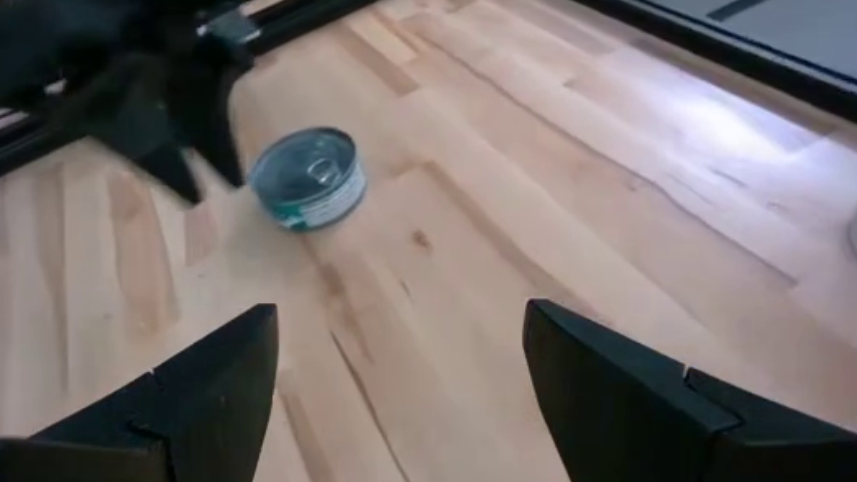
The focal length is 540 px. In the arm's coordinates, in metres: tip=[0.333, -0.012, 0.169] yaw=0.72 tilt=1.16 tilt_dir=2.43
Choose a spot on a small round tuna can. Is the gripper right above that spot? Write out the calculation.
Small round tuna can: at (311, 177)
Spot straight below the gripper: below the picture
Offset right in the picture ≈ -0.091 m
Offset up in the picture ≈ 0.241 m
Picture right, in the arm's axes = (cos(yaw), sin(yaw)) = (cos(0.72), sin(0.72)) = (0.752, 0.659)
Picture up, in the arm's axes = (-sin(yaw), cos(yaw)) = (-0.659, 0.752)
Move = offset right × picture right + offset up × picture up = -0.091 × (0.752, 0.659) + 0.241 × (-0.659, 0.752) = (-0.227, 0.121) m
Goal = tip + move = (0.333, -0.012) + (-0.227, 0.121) = (0.106, 0.109) m
Distance to move = √((-0.227)² + 0.121²) = 0.257 m
Lined up (within 0.02 m)? 0.257 ≥ 0.02, so no
